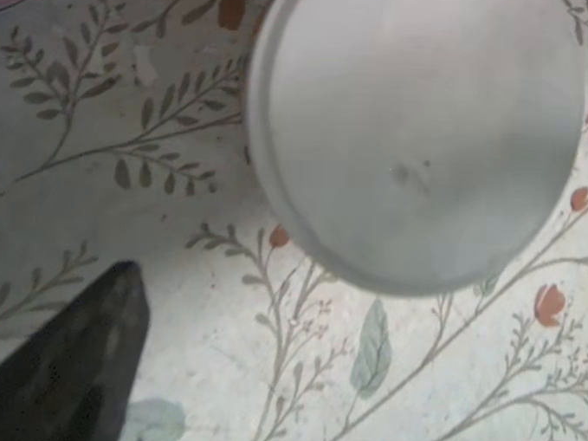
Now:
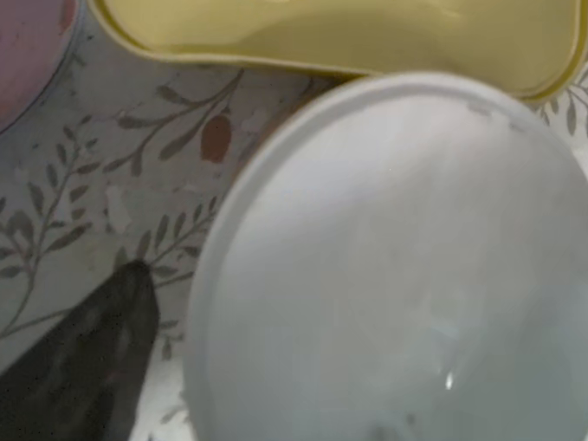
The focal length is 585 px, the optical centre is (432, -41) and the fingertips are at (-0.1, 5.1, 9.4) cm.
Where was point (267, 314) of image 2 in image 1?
[315, 75]
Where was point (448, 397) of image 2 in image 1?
[456, 150]
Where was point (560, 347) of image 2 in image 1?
[543, 125]
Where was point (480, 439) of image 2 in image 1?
[479, 187]
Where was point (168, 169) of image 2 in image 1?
[189, 33]
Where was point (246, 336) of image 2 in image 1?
[299, 91]
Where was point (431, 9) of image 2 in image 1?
out of view
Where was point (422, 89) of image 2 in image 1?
out of view
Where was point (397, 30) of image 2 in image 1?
out of view
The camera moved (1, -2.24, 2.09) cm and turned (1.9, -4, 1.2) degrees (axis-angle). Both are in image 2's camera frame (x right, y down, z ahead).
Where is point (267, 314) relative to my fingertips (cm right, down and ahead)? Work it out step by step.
Same point in image 1: (315, 75)
Lens distortion: small
Without the rotation = (315, 75) rotated by (-1.9, 4, -1.2) degrees = (359, 96)
Shift in y = 96 - 314 = -218 px
Pixels from centre = 96 - (-41) = 137 px
Depth = (focal length * move down - pixels from centre * move ahead) / shift = (585 * (-2.24) - 137 * 2.09) / (-218) = (-1310.4 - 286.33) / (-218) = -1596.73 / (-218) = 7.3 cm
Right of the camera: about -2.1 cm
Down from the camera: about 4.2 cm
From the fingertips = (right, down, depth) - fingertips = (-2.1, 4.2, 7.3) - (-0.1, 5.1, 9.4) = (-2.0, -0.9, -2.1) cm
Between the fingers? maybe
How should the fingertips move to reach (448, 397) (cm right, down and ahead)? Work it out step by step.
Same point in image 1: (456, 150)
Lens distortion: small
Without the rotation = (456, 150) rotated by (-1.9, 4, -1.2) degrees = (502, 172)
Shift in y = 172 - 397 = -225 px
Pixels from centre = 172 - (-41) = 213 px
Depth = (focal length * move down - pixels from centre * move ahead) / shift = (585 * (-2.24) - 213 * 2.09) / (-225) = (-1310.4 - 445.17) / (-225) = -1755.57 / (-225) = 7.8 cm
Right of the camera: about 0.2 cm
Down from the camera: about 5.5 cm
From the fingertips = (right, down, depth) - fingertips = (0.2, 5.5, 7.8) - (-0.1, 5.1, 9.4) = (0.3, 0.4, -1.6) cm
Between the fingers? yes
